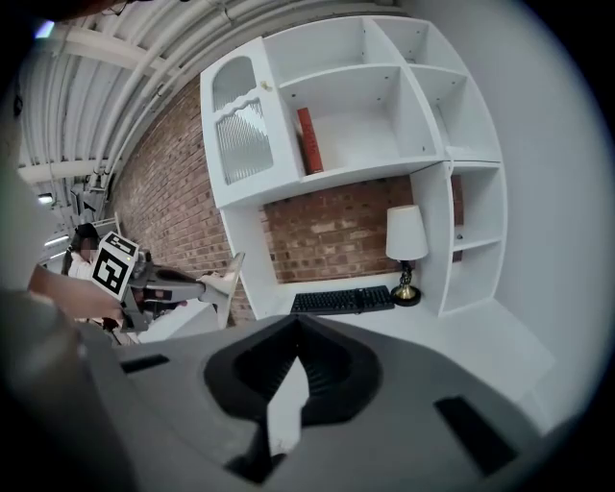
Input: How far do you reckon the point at pixel <229, 280> is from point <414, 163> in inches?
Output: 21 in
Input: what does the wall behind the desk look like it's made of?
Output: It looks like reddish-brown brick.
Input: For this image, is point <222, 154> less than 28 in away from the camera?
Output: yes
Input: Who's farther from the camera here, point <414, 163> or the point at pixel <229, 280>?
Output: point <414, 163>
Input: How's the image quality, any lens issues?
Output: There's strong fisheye distortion with dark corners, and the image is a bit soft.
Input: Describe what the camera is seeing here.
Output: A wide-angle gripper view of a white desk and shelf unit holding a keyboard, a lamp and a red book-like item, with a brick wall behind and someone holding a device with a square black-and-white marker off to the left.
Input: depth of point <435, 236>
Give it in inches.
Output: 15 in
